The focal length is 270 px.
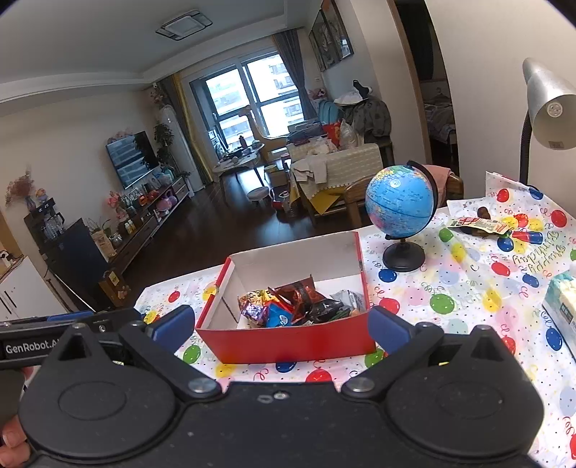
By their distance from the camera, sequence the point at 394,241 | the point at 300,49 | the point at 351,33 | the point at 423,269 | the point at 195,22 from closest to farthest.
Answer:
the point at 423,269
the point at 394,241
the point at 351,33
the point at 195,22
the point at 300,49

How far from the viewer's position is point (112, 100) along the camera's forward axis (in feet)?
10.053

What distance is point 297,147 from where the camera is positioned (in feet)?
8.657

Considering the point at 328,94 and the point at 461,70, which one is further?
the point at 328,94

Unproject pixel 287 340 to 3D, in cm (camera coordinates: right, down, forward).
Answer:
(0.7, 14.1, 38.0)

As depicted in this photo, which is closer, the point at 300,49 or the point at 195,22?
the point at 195,22

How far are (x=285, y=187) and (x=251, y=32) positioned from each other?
2.842 m

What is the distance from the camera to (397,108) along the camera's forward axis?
178.0 cm

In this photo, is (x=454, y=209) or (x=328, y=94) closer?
(x=454, y=209)

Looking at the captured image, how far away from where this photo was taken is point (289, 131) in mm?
4270

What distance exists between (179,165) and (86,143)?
2.000m

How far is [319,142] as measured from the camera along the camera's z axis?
223.3 centimetres

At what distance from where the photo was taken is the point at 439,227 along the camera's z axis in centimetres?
55.7

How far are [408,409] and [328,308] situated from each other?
380 mm

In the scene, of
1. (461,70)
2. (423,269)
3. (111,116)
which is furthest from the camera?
(111,116)

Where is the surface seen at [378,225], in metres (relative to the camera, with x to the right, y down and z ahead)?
(0.180, -0.037, 0.483)

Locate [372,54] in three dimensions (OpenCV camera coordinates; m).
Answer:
(0.674, -1.437, 1.569)

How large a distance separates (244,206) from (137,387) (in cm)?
336.3

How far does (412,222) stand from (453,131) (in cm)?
316.6

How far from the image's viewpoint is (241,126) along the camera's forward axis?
15.267 ft

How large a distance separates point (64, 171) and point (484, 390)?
3419 millimetres

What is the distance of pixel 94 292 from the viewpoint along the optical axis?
2.040 m

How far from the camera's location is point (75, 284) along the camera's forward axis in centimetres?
191.0
